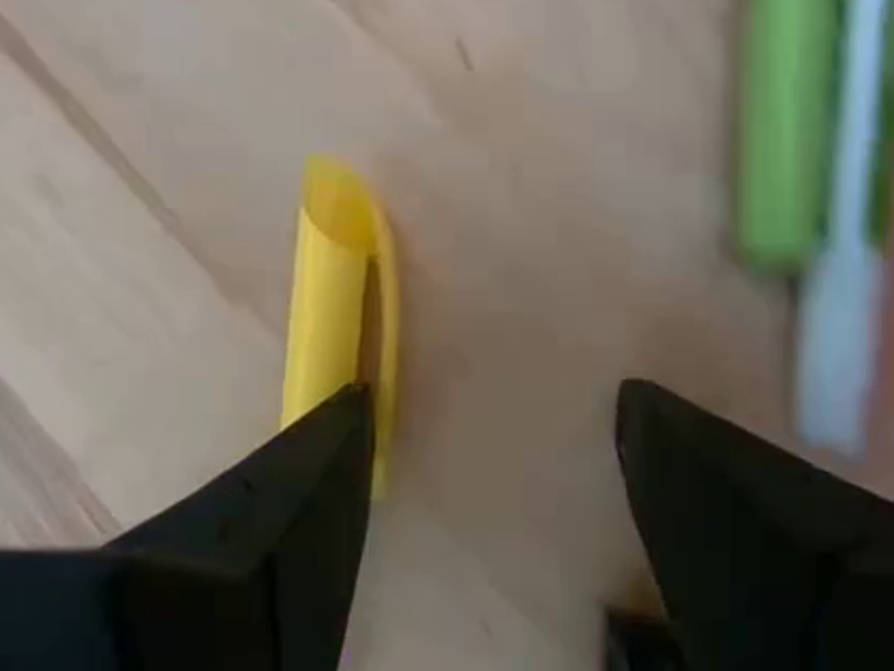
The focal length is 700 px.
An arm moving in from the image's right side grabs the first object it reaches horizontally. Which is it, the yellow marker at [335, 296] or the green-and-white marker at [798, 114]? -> the green-and-white marker
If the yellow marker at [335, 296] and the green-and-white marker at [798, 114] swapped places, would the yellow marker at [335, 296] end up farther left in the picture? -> no
